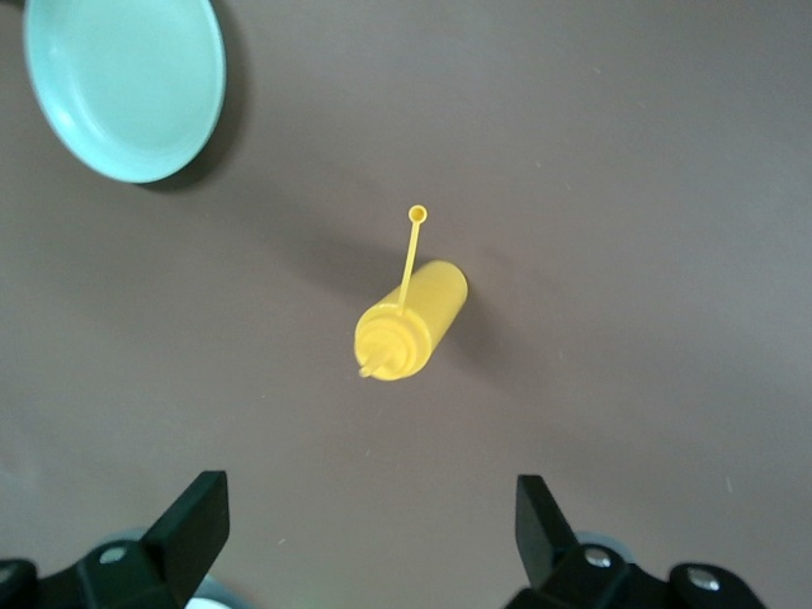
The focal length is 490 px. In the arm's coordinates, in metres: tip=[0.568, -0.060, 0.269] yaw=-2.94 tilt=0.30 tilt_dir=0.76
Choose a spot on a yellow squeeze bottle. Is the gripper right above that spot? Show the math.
Yellow squeeze bottle: at (399, 333)
Where the gripper would land: (473, 293)
Gap right in the image ≈ -0.024 m
Gap up in the image ≈ 0.013 m (as if seen from straight overhead; perspective puts the point's pixel below the landing spot)
Image right, in the arm's axes = (cos(yaw), sin(yaw)) = (cos(-2.94), sin(-2.94)) = (-0.980, -0.200)
Image up, in the arm's axes = (-sin(yaw), cos(yaw)) = (0.200, -0.980)
Move = gap right × image right + gap up × image up = -0.024 × (-0.980, -0.200) + 0.013 × (0.200, -0.980) = (0.026, -0.008) m
Target = tip + move = (0.568, -0.060) + (0.026, -0.008) = (0.594, -0.068) m
Length of the move = √(0.026² + (-0.008)²) = 0.027 m
Lined up (within 0.02 m)? 0.027 ≥ 0.02, so no
